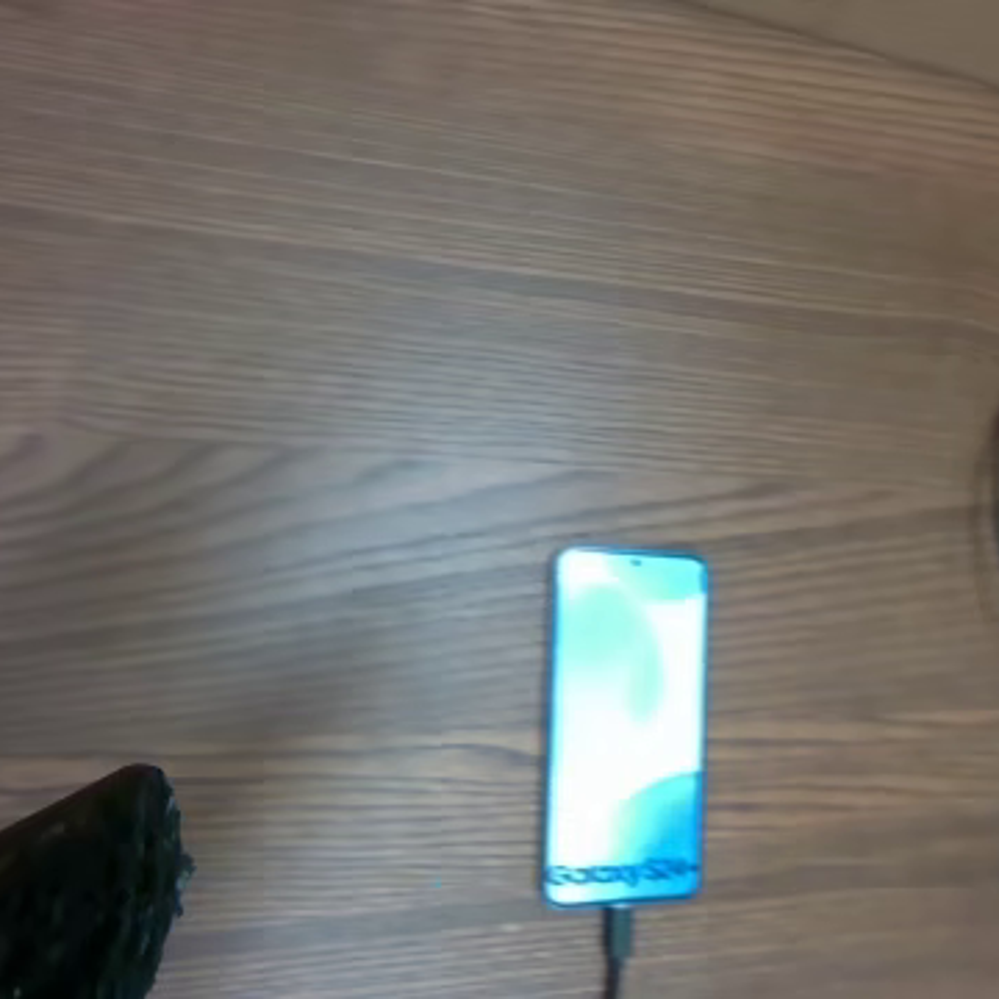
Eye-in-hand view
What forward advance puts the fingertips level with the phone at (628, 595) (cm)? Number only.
28.7
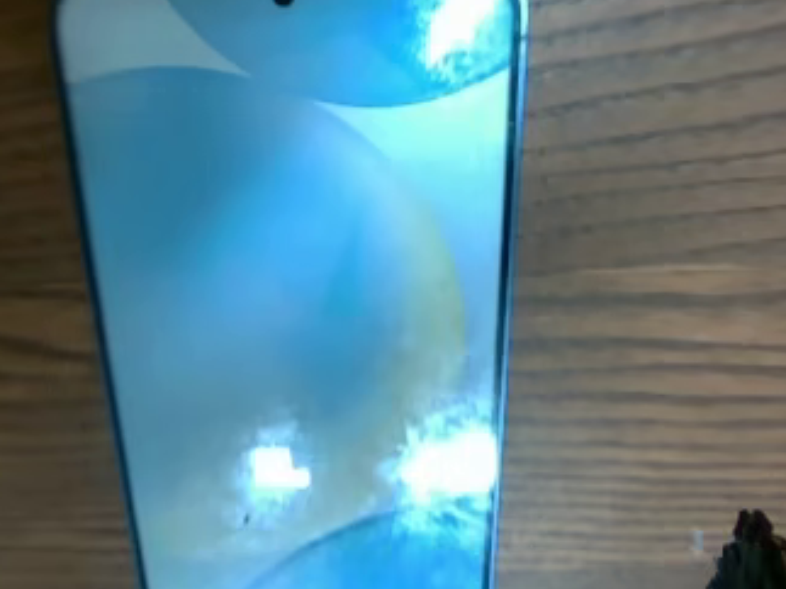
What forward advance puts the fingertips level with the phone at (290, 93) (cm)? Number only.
5.9
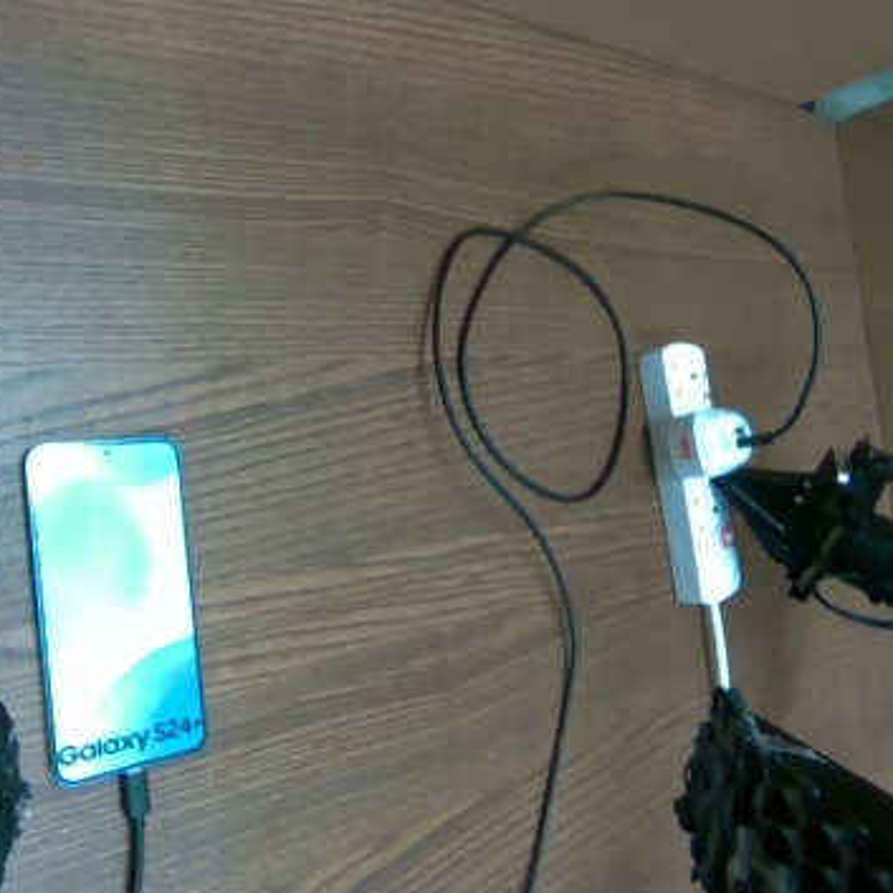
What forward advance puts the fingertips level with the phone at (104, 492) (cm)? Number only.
27.9
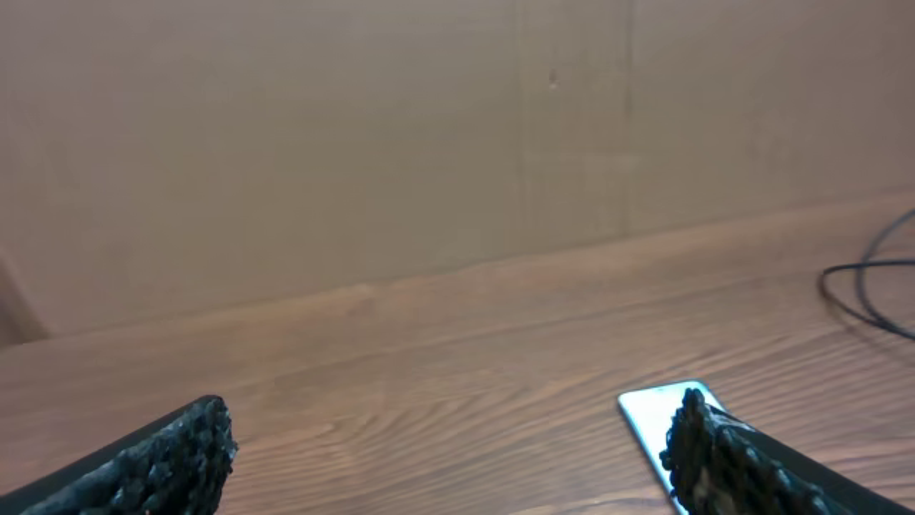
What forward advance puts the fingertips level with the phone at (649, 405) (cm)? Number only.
22.0
